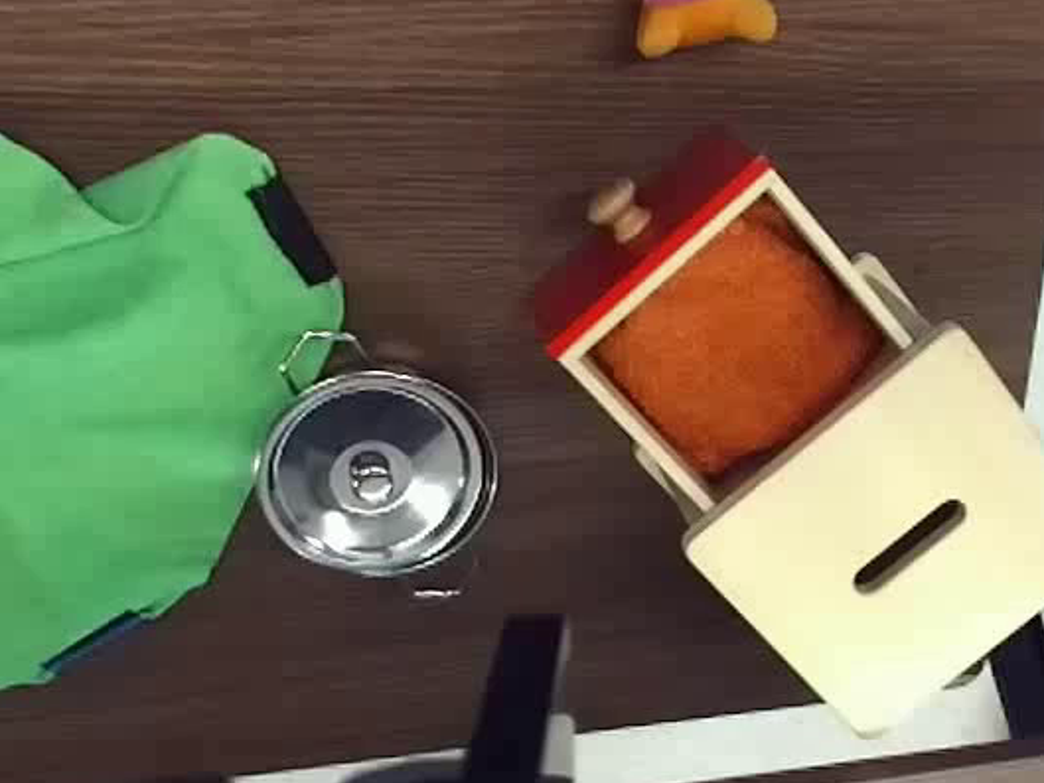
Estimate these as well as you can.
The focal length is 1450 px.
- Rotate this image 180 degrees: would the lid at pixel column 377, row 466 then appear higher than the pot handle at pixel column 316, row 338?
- yes
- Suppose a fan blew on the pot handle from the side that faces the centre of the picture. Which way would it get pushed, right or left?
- left
